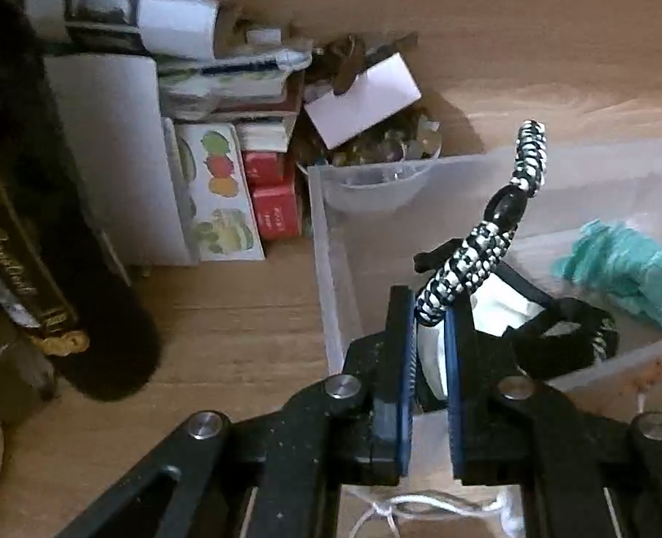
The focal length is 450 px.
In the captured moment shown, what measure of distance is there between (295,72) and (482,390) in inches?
9.21

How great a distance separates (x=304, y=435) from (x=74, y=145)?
0.229 m

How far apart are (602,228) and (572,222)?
30 mm

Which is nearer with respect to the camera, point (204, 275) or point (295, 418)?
point (295, 418)

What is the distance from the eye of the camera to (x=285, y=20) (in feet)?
0.986

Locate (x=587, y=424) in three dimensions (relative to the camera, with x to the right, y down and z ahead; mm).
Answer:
(43, 30, 67)

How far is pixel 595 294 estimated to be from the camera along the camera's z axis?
25.1 cm

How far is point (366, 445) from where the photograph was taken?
7.7 centimetres

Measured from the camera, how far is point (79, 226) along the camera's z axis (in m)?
0.188

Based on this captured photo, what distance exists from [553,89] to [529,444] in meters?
0.368

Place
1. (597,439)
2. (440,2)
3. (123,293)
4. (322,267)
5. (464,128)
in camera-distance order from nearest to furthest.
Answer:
(597,439)
(322,267)
(123,293)
(440,2)
(464,128)

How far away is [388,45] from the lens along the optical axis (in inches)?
10.56

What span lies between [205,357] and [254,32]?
20.8 centimetres

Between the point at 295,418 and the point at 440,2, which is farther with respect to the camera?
the point at 440,2

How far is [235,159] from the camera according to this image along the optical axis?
0.258 m

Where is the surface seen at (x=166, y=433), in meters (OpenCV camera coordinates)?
(-0.095, 0.094, 0.230)

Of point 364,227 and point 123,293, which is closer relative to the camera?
point 123,293

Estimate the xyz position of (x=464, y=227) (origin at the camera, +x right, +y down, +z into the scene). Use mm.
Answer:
(91, -28, 299)

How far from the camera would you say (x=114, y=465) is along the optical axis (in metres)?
0.215

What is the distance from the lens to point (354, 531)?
0.188 metres

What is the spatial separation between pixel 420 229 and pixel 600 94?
0.233 meters

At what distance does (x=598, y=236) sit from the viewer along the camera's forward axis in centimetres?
26.6

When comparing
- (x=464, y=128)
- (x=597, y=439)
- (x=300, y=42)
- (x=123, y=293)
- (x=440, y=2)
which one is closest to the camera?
(x=597, y=439)
